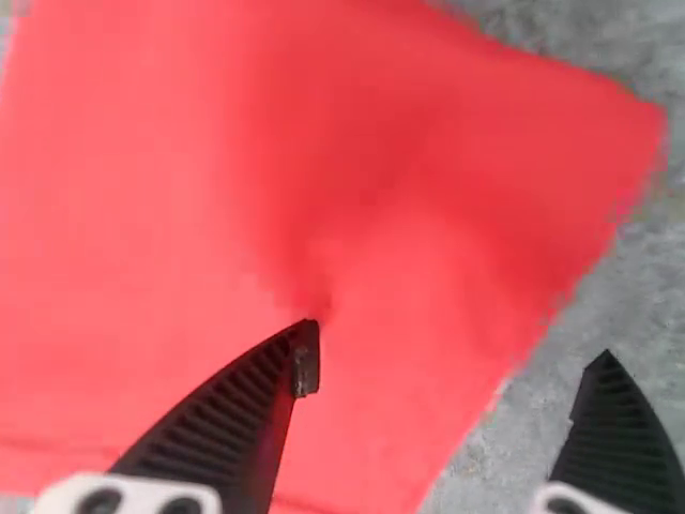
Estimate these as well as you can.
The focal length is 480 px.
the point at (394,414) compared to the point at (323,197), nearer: the point at (323,197)
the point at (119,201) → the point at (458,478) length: 147 mm
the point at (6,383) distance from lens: 164 mm
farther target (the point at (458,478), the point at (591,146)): the point at (458,478)
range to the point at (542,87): 122 mm
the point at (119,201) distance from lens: 140 mm
